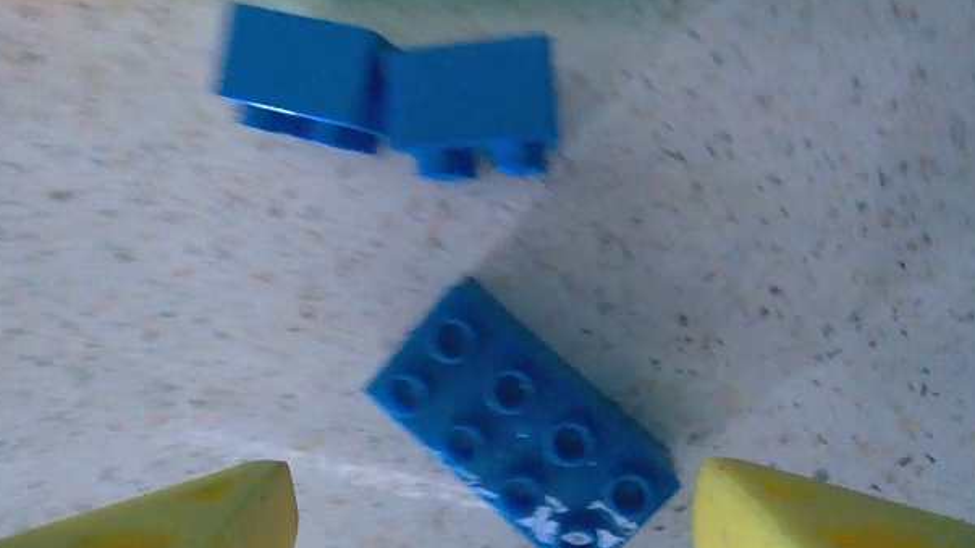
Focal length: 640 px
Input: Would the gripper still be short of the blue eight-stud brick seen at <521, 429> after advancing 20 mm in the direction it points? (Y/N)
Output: Y.
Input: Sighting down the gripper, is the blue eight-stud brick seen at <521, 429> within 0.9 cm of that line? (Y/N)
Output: N.
